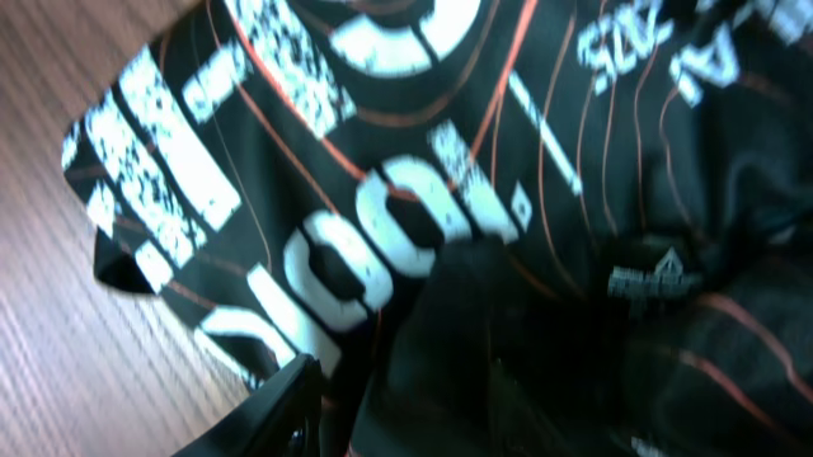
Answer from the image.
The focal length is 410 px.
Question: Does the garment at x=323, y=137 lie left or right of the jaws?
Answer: left

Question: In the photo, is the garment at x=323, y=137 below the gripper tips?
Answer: no

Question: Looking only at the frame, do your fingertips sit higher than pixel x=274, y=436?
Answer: yes

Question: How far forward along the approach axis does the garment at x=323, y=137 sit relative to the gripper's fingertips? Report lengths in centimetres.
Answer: 2.2cm

